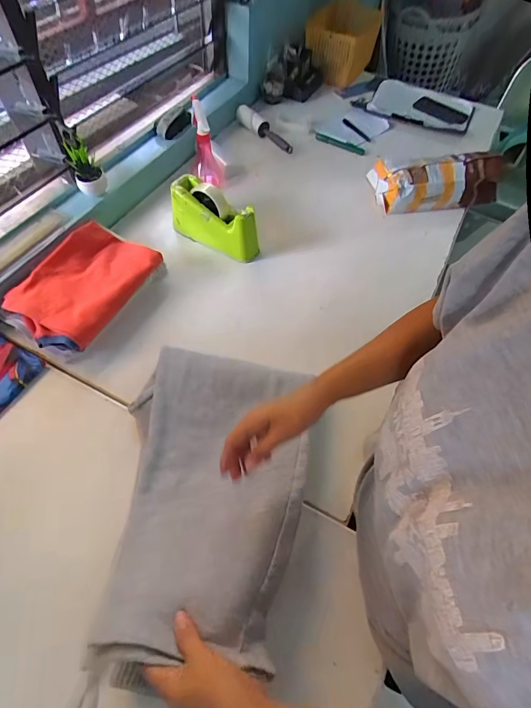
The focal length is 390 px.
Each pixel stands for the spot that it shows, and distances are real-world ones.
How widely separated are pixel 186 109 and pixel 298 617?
1.089 meters

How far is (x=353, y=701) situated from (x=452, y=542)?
362 mm

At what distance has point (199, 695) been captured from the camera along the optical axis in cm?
32.4

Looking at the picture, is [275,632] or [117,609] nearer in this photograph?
[117,609]

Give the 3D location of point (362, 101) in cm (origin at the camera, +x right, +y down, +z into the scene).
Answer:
(29.5, -77.1, 117.7)

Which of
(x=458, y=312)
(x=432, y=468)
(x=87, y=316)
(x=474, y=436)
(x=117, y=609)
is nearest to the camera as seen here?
(x=474, y=436)

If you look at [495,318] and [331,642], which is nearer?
[495,318]

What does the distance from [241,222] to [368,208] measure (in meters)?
0.339

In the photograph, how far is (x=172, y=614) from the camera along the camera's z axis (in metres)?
0.383

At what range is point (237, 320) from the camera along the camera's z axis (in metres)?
0.746

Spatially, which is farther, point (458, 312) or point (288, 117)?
point (288, 117)

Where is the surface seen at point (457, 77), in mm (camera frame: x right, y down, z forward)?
(816, -1176, 1642)

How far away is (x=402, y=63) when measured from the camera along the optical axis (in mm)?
1508

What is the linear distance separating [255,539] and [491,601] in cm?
30.0

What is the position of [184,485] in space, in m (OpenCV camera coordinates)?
(-0.112, 0.181, 0.530)

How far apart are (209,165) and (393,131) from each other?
0.549m

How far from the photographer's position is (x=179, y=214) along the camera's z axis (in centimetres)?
81.1

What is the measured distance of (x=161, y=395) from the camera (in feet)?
1.932

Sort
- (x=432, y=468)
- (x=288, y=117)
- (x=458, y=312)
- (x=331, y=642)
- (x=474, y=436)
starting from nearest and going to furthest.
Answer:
(x=474, y=436) < (x=432, y=468) < (x=458, y=312) < (x=331, y=642) < (x=288, y=117)

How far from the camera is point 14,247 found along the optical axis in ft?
2.392

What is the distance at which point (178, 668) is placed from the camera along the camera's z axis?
345 millimetres

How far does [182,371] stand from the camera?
0.618 meters

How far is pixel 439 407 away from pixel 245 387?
358mm
